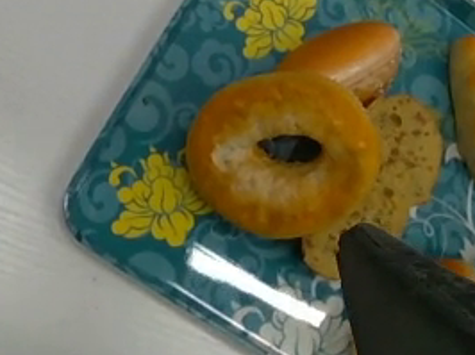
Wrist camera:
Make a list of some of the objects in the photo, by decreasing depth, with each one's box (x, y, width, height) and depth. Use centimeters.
1. bread slice: [302, 95, 141, 185]; 38.5 cm
2. small orange bread bun: [277, 21, 125, 82]; 37.3 cm
3. small orange bread bun: [186, 71, 194, 168]; 35.4 cm

